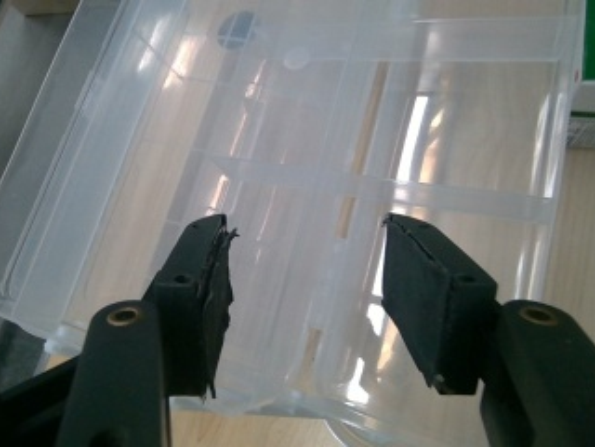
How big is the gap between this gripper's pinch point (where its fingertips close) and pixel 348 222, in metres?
0.222

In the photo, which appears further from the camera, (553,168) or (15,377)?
(15,377)

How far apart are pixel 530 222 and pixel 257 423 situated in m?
0.247

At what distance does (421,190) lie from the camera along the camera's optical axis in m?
0.323

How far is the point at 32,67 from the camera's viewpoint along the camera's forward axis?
150.5cm

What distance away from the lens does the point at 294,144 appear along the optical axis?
1.208 ft

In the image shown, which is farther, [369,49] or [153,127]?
[153,127]

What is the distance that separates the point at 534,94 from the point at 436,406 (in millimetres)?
242

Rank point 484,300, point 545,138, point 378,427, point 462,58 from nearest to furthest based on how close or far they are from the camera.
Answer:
1. point 484,300
2. point 378,427
3. point 545,138
4. point 462,58

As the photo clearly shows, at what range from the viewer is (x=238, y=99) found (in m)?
0.402

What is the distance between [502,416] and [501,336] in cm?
1.3

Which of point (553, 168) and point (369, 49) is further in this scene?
point (369, 49)

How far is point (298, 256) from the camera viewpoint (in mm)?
335

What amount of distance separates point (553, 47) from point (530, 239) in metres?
0.152

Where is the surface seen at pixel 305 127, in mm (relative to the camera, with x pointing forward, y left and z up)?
(370, -7, 87)

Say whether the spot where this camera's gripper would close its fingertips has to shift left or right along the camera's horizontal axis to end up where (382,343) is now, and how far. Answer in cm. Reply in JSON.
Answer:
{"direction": "right", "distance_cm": 6.0}

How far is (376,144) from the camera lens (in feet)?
1.135

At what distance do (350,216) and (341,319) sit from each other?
0.082 m

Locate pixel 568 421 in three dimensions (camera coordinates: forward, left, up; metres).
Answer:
(0.050, -0.032, -0.023)

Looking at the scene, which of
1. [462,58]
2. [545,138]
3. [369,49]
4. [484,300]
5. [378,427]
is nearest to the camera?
[484,300]

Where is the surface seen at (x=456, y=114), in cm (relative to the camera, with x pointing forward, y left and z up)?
(33.3, -12.7, 8.7)

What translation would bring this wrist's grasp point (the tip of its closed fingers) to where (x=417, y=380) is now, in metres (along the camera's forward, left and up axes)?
(0.169, -0.081, -0.101)

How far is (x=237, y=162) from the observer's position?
0.380 metres

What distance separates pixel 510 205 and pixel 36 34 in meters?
1.919

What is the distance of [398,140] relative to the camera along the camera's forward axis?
1.120 ft

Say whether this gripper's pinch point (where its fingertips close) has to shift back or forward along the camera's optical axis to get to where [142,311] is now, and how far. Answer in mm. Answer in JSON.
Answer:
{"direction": "back", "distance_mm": 47}

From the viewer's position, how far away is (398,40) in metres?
0.368
